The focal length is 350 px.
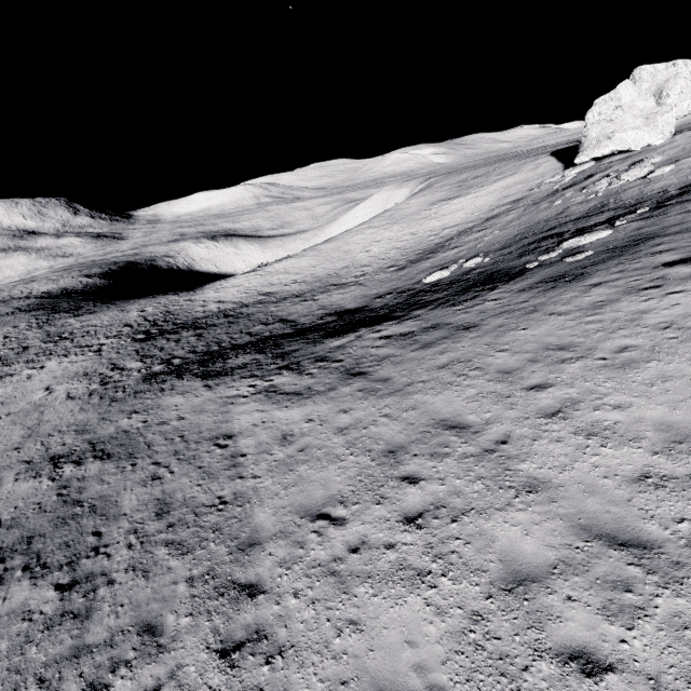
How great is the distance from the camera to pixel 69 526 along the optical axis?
1134 cm

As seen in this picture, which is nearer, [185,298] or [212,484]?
[212,484]

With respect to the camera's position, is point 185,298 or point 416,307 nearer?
point 416,307

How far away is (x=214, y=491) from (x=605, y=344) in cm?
1215

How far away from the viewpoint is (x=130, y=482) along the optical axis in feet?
41.8

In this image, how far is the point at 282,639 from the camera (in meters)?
6.27

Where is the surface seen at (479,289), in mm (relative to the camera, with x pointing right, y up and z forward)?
(6790, 2809, 17453)

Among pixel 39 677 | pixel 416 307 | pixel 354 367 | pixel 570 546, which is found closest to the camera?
pixel 570 546

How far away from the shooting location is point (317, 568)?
7.21m

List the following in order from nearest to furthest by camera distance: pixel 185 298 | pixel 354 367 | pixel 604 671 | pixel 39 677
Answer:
1. pixel 604 671
2. pixel 39 677
3. pixel 354 367
4. pixel 185 298

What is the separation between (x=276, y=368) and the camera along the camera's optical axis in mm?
18500

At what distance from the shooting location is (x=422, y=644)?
17.9ft

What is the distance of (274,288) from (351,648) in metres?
41.0

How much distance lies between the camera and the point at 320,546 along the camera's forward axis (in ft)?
25.1

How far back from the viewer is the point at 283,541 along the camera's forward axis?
814cm

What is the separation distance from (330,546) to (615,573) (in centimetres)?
507

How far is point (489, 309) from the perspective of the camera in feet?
47.9

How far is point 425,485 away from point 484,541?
176 cm

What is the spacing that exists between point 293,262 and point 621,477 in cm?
4960

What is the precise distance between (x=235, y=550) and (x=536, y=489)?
697cm

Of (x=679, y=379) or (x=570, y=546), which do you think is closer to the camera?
(x=570, y=546)

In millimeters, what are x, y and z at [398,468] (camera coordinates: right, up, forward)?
(1351, -3098, 8734)

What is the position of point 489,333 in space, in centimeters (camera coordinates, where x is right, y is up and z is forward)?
(531, 46, 1272)
